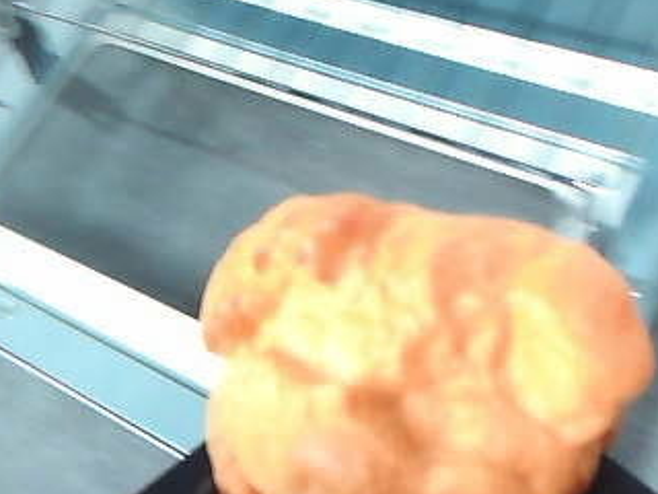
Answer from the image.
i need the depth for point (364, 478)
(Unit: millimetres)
87 mm

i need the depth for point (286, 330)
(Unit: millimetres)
97 mm

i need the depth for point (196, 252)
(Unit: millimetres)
383 mm

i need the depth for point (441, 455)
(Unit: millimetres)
89 mm

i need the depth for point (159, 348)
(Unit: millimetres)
367 mm

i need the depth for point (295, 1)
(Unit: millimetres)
376 mm

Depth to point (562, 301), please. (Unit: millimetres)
95 mm

